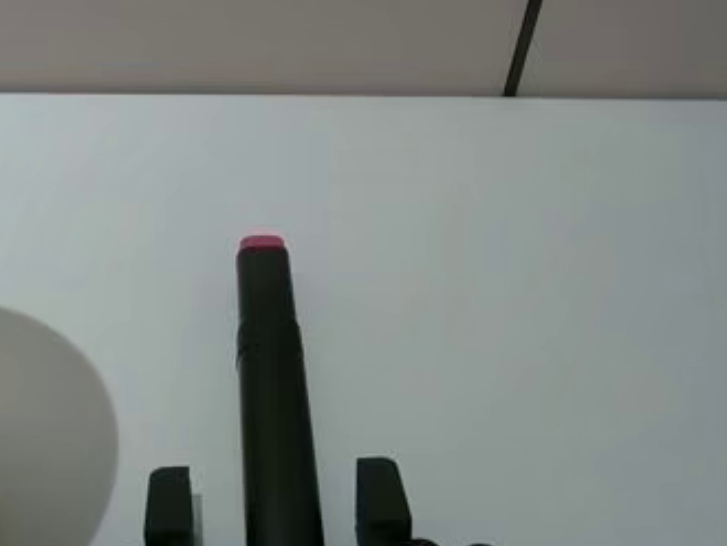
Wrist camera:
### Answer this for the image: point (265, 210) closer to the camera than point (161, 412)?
no

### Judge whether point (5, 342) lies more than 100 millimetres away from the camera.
yes

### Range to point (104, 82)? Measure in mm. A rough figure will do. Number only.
282

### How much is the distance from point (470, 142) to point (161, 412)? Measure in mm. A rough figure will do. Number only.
137

